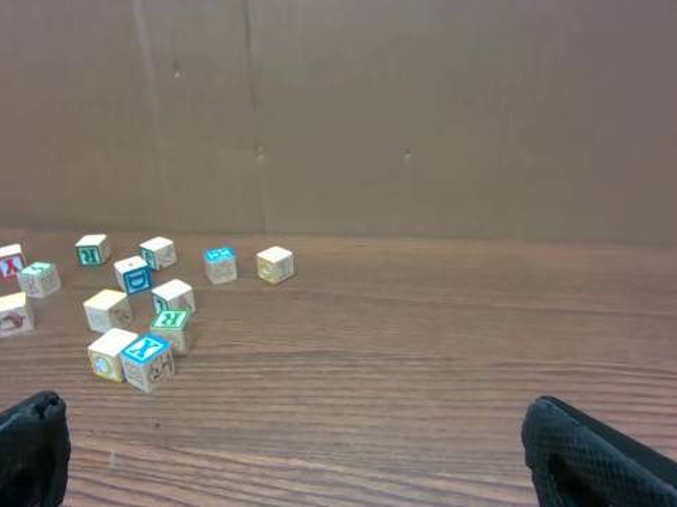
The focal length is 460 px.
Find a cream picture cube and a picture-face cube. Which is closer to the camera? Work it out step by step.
Cream picture cube: at (107, 309), depth ≈ 43.3 cm
Picture-face cube: at (148, 365), depth ≈ 36.1 cm
Comparison: 36.1 < 43.3
Answer: picture-face cube
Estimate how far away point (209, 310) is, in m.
0.48
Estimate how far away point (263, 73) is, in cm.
56.3
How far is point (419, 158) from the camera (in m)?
0.58
